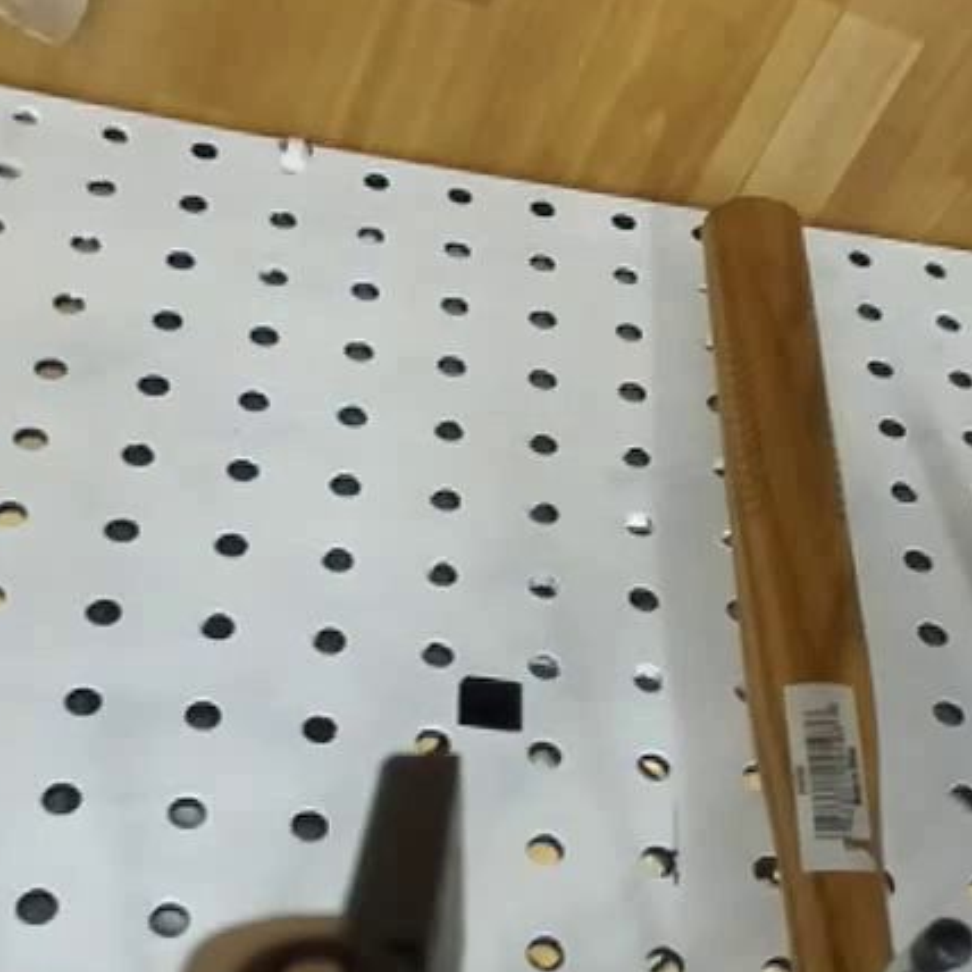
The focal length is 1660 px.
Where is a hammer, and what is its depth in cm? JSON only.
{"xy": [786, 521], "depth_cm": 39.5}
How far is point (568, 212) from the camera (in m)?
0.518
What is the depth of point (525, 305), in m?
0.485
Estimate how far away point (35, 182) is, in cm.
46.7
